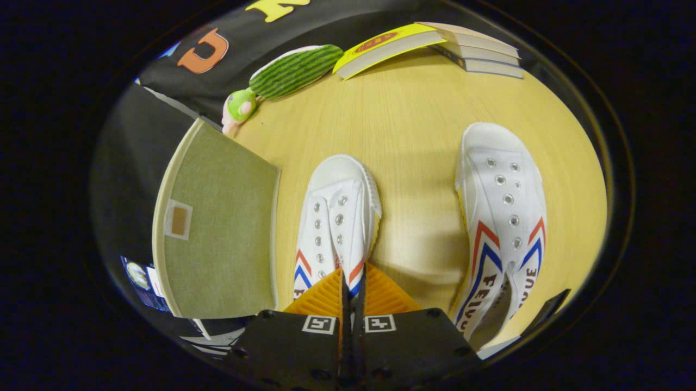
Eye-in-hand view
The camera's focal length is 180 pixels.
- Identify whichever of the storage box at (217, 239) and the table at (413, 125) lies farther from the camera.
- The table
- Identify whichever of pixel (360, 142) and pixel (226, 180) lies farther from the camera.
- Pixel (360, 142)
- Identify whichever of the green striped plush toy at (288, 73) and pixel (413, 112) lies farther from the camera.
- The green striped plush toy at (288, 73)
